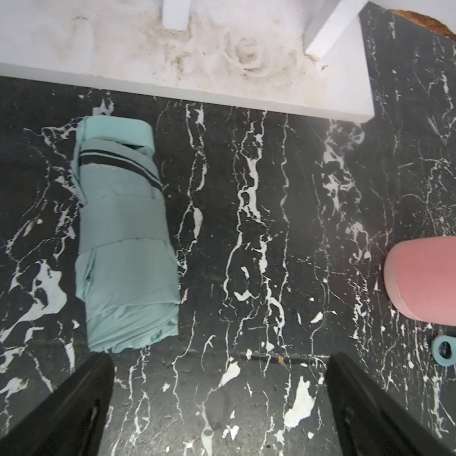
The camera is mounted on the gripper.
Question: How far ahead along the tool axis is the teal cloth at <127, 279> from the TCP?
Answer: Approx. 2.5 in

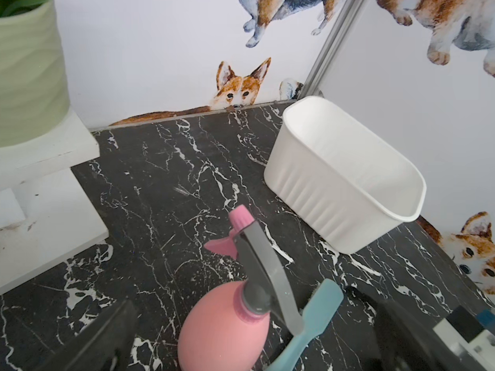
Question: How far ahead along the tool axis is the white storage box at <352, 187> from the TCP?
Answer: Approx. 9.7 in

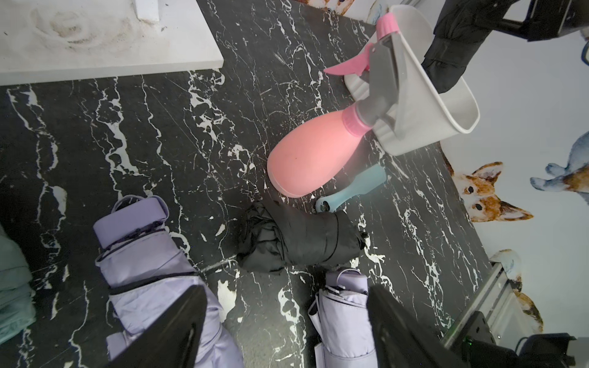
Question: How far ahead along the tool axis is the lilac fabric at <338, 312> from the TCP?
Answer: Approx. 3.2 in

